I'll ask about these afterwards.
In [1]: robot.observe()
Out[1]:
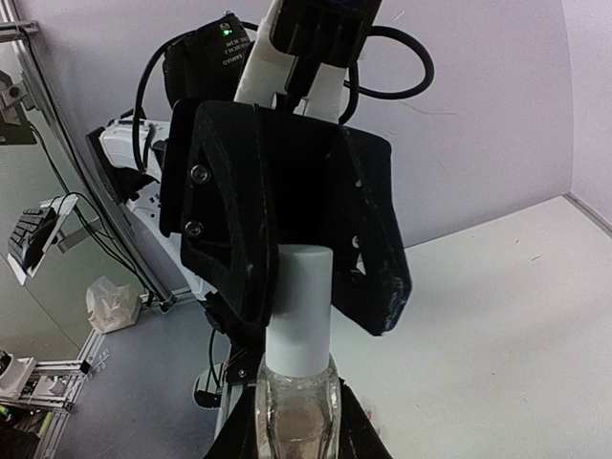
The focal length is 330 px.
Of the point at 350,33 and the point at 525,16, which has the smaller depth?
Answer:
point at 350,33
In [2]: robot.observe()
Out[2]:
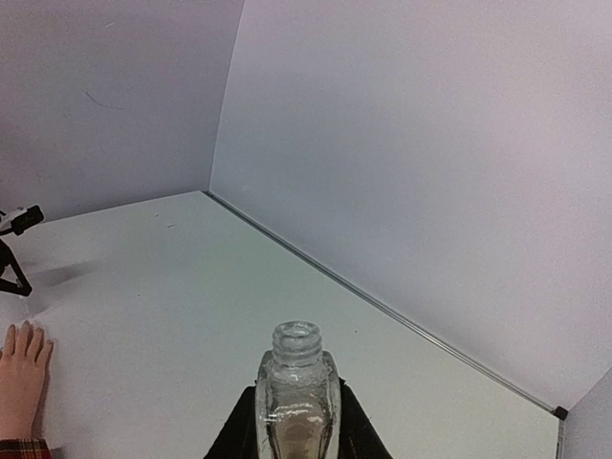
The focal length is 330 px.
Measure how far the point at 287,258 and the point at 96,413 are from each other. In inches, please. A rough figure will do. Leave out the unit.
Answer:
20
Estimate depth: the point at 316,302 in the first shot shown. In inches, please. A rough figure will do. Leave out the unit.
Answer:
3
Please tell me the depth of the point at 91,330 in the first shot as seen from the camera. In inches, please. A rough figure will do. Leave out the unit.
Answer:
33
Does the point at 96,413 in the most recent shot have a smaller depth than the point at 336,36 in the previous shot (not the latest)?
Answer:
No
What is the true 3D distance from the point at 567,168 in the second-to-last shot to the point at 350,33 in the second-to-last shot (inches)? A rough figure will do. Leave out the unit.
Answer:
31
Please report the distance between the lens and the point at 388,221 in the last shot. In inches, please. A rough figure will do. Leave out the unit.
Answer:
26
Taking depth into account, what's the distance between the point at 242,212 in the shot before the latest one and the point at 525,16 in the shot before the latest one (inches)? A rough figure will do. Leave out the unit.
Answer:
29
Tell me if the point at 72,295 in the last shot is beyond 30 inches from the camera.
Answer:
No
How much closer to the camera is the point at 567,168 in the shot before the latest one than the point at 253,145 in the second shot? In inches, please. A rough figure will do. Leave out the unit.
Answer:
11
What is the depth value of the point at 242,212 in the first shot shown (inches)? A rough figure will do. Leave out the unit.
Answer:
3
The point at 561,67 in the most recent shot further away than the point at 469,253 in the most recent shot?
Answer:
No
